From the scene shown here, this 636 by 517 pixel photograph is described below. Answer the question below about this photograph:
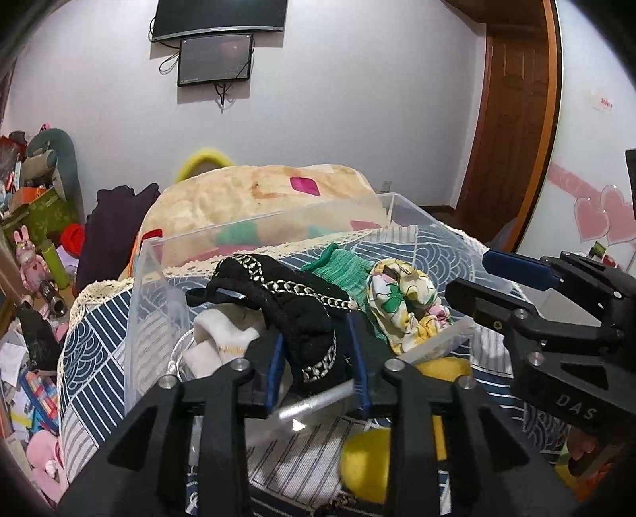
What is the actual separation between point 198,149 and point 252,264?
4.582 ft

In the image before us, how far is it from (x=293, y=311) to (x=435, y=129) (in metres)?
2.08

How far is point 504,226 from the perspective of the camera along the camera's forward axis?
4.965 ft

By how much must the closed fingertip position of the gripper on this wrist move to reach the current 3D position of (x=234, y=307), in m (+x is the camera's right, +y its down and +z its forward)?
(-0.049, -0.006, 0.006)

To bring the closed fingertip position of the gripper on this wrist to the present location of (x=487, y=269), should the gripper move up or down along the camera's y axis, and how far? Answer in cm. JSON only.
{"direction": "up", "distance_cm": 2.6}

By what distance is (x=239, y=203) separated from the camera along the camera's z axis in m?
0.58

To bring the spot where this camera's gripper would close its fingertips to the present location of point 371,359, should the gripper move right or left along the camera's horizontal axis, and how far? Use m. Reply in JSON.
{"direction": "right", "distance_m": 0.020}

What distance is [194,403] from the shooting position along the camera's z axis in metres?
0.06

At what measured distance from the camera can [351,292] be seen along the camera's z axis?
201mm

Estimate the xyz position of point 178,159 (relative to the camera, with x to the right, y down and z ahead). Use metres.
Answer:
(-0.819, -0.573, 1.175)

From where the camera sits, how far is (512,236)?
3.379ft

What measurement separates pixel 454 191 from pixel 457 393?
250.8 centimetres

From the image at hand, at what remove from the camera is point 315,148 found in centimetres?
145.3

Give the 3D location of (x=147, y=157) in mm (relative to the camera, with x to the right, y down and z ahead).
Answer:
(-998, -582, 1083)

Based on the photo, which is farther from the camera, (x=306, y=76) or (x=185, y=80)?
(x=306, y=76)

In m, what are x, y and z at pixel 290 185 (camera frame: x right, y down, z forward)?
(-0.082, -0.206, 0.681)

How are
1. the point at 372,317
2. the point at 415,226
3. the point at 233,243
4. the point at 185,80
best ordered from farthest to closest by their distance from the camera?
1. the point at 185,80
2. the point at 415,226
3. the point at 233,243
4. the point at 372,317

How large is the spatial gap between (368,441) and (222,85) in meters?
1.49

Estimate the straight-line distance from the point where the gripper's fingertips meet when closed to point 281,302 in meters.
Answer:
0.03

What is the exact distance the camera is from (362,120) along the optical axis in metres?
1.42

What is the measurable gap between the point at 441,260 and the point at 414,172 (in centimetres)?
183.1

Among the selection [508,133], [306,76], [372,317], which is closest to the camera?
[372,317]

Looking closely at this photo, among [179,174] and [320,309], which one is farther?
[179,174]

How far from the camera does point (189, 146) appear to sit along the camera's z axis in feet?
3.81

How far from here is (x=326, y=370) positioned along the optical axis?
0.355 feet

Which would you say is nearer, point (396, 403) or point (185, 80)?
point (396, 403)

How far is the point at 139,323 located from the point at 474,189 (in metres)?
2.40
